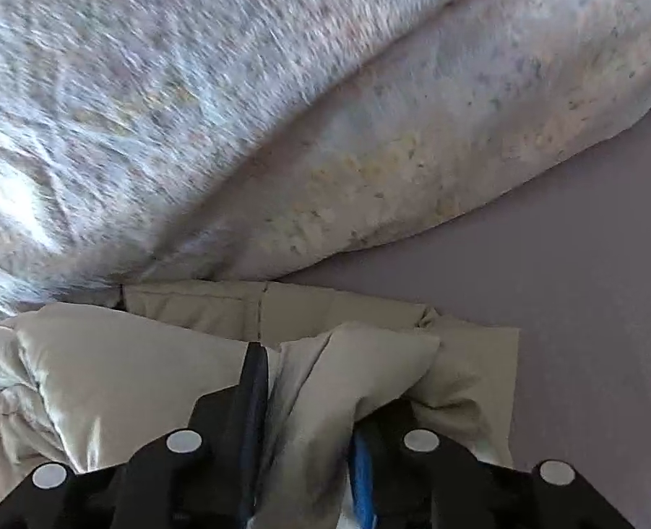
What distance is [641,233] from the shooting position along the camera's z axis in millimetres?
212

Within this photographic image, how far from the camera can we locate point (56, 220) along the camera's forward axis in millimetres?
209

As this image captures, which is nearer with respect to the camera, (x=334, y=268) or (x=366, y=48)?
(x=366, y=48)

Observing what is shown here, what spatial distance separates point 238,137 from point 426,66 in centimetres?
8.6

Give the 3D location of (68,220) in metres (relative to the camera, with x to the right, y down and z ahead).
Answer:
(-0.138, -0.022, 0.210)

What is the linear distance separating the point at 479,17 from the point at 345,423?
0.553 ft

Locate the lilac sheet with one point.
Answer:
[496, 148]

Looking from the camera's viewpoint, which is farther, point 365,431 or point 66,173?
point 66,173

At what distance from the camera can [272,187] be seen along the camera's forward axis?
21.3cm

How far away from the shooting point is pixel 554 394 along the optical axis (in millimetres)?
201

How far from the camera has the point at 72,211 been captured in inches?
8.02

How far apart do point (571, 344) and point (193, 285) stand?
0.222 meters

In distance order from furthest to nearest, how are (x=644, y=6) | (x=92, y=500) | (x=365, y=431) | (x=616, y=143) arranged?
(x=616, y=143)
(x=644, y=6)
(x=365, y=431)
(x=92, y=500)

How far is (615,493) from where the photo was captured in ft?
0.545

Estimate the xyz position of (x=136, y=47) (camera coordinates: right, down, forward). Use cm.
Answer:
(-7.3, -8.5, 14.8)

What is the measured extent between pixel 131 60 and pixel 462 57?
0.455ft

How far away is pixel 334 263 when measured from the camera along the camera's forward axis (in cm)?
27.5

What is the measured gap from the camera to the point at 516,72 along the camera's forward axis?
17.6 cm
